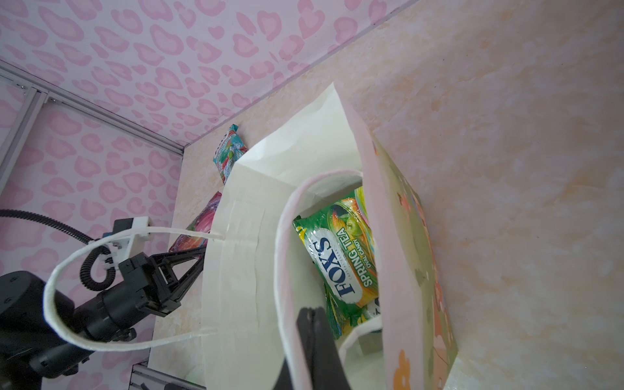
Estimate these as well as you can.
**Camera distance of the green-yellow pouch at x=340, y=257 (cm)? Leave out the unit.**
25.4

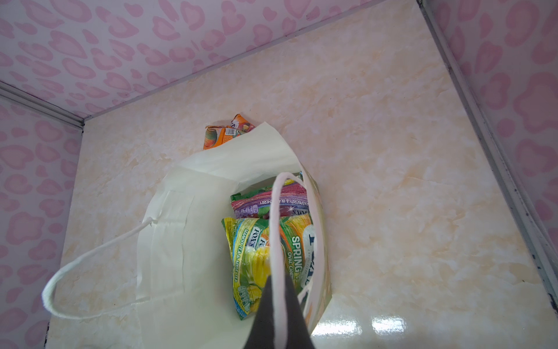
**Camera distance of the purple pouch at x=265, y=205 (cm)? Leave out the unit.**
30.3

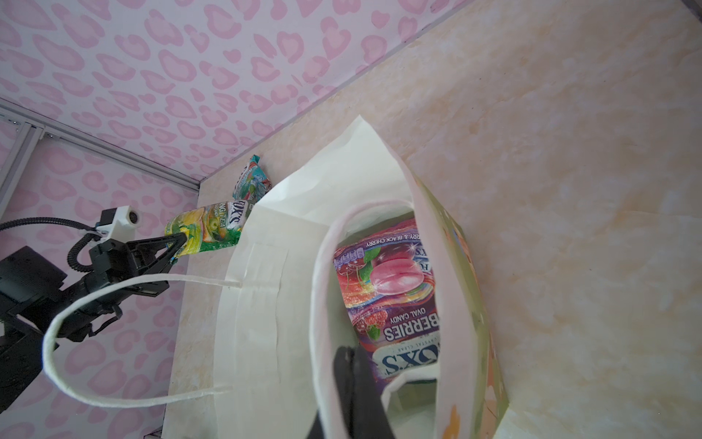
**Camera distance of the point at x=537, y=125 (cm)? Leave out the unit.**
33.9

